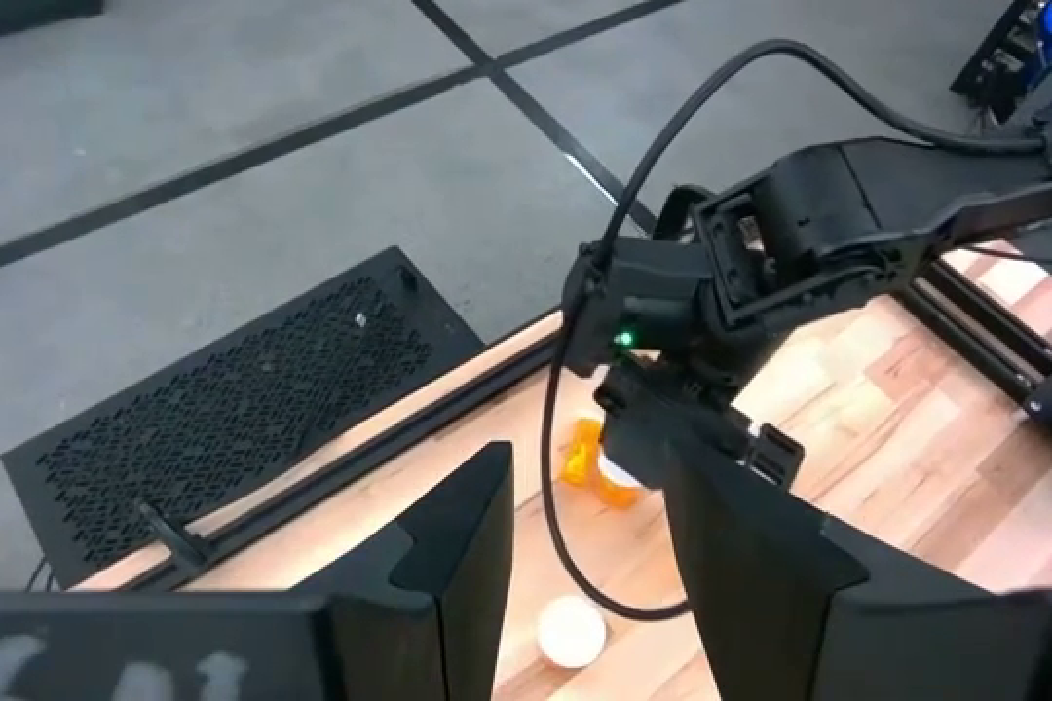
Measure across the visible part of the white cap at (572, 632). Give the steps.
Real span ≈ 4.7 cm
Opposite edges: (538, 632), (606, 632)
Apparent span = 606 - 538 = 68 px
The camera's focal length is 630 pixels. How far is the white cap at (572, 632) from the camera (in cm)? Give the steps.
Distance from the camera = focal length · real span / apparent span = 630 · 4.7 / 68 = 43.5 cm
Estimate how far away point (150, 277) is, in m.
1.614
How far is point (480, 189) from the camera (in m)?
1.865
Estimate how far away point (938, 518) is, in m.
0.565
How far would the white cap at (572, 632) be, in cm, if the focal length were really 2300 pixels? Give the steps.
Distance from the camera = focal length · real span / apparent span = 2300 · 4.7 / 68 = 159.0 cm
